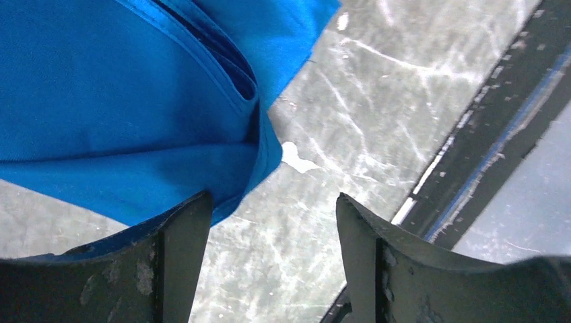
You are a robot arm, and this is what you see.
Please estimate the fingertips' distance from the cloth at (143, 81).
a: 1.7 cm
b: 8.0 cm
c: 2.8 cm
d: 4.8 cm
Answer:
b: 8.0 cm
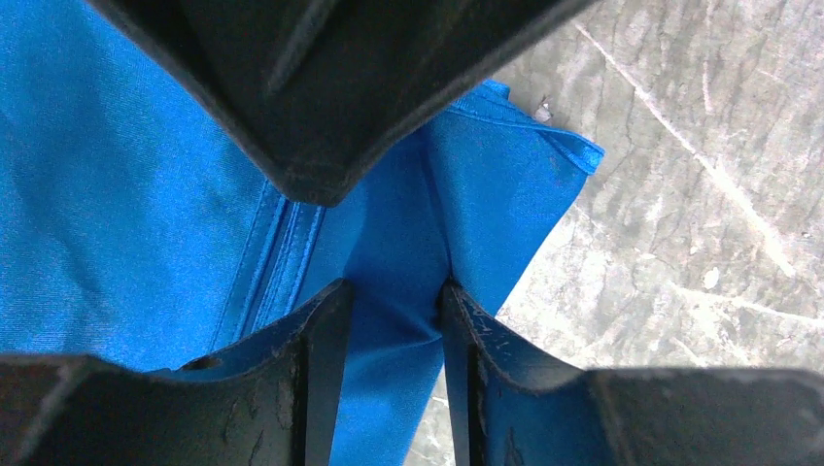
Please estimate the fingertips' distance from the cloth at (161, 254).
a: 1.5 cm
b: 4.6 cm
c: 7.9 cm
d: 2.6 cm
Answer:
c: 7.9 cm
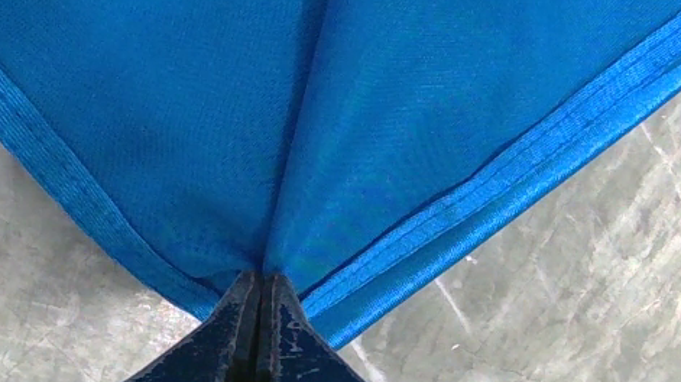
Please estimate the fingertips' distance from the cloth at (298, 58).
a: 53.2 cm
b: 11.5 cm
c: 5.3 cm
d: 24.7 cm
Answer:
c: 5.3 cm
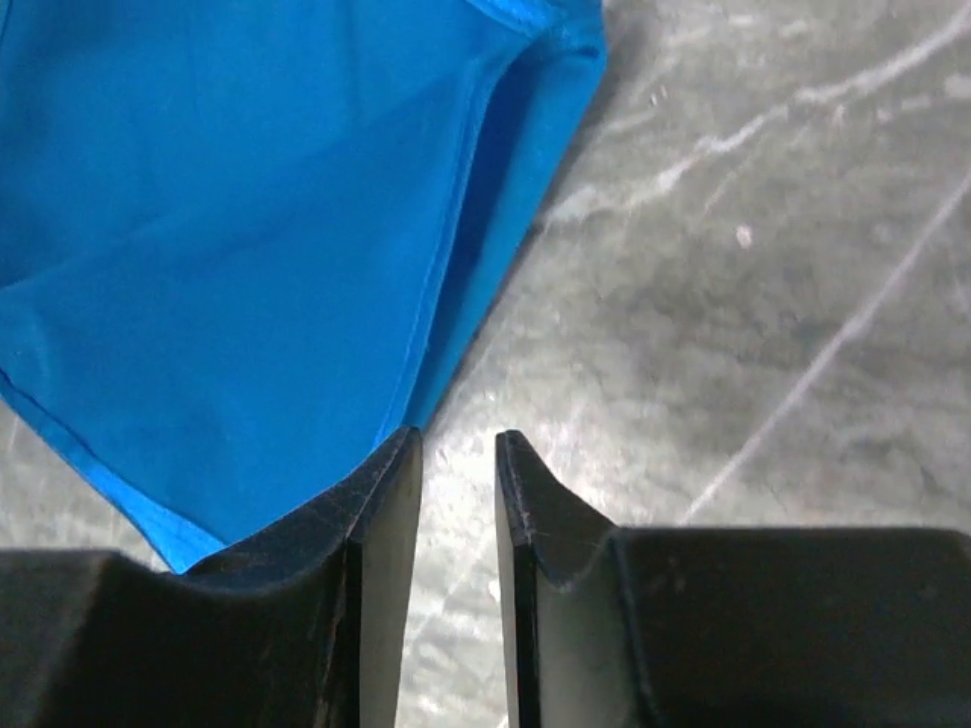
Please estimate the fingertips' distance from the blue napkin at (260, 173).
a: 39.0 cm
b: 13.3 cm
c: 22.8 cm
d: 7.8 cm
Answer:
b: 13.3 cm
